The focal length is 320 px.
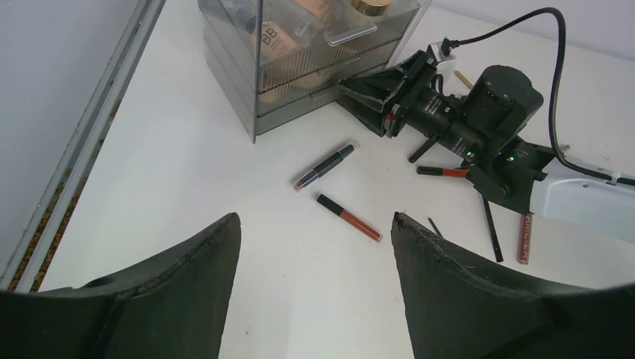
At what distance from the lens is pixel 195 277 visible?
0.309 feet

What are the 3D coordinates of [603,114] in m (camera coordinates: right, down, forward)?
(0.582, -0.135, 0.651)

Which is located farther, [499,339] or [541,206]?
[541,206]

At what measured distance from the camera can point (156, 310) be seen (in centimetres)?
7.1

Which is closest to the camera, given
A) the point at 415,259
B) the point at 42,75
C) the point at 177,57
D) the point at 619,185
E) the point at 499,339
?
the point at 499,339

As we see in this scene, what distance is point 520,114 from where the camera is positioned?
0.345 m

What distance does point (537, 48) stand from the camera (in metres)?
0.689

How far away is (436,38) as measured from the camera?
636mm

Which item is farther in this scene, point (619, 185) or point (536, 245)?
point (536, 245)

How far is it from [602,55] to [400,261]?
2.996 feet

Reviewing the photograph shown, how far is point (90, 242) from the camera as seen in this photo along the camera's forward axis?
0.379 meters

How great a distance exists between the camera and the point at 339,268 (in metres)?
0.427

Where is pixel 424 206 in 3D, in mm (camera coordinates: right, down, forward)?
(161, 38, 488)

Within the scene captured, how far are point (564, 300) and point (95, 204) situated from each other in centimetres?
47.0

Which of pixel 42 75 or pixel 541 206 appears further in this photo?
pixel 42 75

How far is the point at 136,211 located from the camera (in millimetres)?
402

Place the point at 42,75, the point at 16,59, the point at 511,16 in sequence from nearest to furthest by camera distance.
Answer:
the point at 16,59 → the point at 42,75 → the point at 511,16

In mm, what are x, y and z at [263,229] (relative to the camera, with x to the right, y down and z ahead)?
(-74, 65, 426)

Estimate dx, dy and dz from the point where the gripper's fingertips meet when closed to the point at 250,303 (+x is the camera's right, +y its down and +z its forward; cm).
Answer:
(-8.2, 13.1, 24.1)

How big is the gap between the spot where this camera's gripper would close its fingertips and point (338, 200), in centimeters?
31.5

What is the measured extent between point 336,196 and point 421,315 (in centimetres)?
36.1

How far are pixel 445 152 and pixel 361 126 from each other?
0.149 metres

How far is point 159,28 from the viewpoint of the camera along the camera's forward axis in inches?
20.13

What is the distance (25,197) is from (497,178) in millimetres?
579

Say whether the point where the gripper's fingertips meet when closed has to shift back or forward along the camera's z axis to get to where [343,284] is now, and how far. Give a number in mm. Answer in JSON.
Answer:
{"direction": "forward", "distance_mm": 272}

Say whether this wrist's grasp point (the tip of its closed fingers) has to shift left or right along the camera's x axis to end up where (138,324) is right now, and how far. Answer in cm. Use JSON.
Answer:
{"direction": "left", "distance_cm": 3.5}

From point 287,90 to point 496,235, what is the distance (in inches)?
14.86
